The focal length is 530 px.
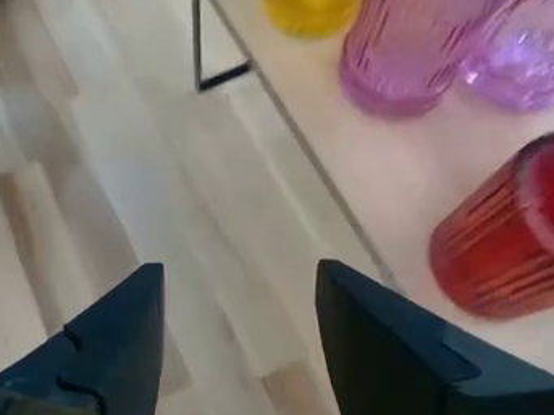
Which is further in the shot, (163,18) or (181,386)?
(163,18)

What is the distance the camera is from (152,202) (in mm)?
436

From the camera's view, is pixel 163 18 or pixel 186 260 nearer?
pixel 186 260

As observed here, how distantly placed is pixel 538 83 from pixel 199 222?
0.834 ft

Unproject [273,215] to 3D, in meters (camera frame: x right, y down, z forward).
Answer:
(-0.004, 0.007, 0.444)

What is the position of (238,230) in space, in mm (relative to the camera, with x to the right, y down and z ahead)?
(-33, 19, 436)

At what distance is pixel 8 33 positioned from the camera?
486 millimetres

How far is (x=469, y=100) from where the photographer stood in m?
0.33

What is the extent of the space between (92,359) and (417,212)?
9.98 inches

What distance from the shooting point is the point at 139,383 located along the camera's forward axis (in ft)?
0.26

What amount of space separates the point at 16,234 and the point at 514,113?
37.1 centimetres

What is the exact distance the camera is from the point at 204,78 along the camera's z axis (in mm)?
489

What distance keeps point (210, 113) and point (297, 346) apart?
0.22 meters

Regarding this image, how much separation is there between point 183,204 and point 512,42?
261mm

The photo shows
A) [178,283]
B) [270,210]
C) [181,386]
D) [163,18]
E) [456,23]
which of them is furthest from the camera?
[163,18]

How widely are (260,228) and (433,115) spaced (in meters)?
0.17

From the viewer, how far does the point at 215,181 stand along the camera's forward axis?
45.0cm

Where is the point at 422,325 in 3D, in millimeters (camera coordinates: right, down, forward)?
(20, 17, 80)

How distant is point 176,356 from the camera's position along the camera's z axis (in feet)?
1.29

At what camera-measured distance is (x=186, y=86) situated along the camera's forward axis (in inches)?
19.03

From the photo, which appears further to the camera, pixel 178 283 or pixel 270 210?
pixel 270 210

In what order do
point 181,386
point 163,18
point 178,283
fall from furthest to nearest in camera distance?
1. point 163,18
2. point 178,283
3. point 181,386

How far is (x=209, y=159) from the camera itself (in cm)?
45.8
